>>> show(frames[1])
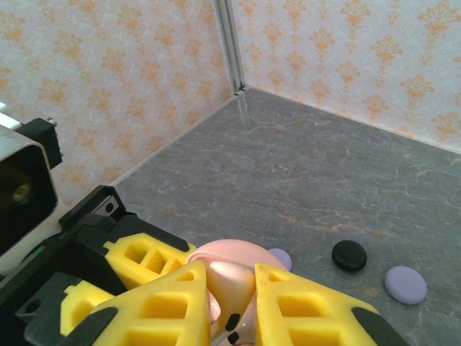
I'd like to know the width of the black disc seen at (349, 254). 1.9 inches
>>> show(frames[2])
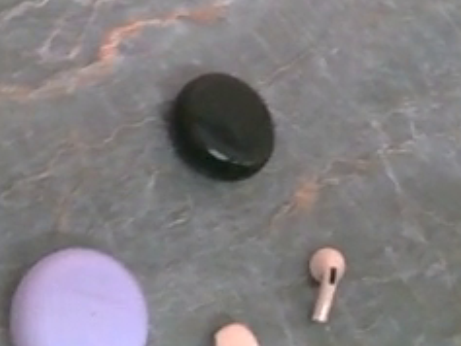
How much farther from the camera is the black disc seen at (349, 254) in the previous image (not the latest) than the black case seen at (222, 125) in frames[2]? 3.6 inches
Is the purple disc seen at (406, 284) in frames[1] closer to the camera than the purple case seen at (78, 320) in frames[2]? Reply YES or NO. NO
